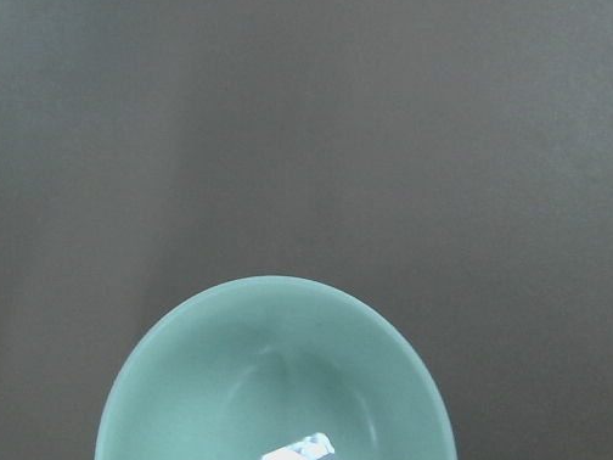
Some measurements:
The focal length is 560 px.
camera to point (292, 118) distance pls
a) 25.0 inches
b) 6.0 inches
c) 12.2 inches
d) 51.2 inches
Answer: c
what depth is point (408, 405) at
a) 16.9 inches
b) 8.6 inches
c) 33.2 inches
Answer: b
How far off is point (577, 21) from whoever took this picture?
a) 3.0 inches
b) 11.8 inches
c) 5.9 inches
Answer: b
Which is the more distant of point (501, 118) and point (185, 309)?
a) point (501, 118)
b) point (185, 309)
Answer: a
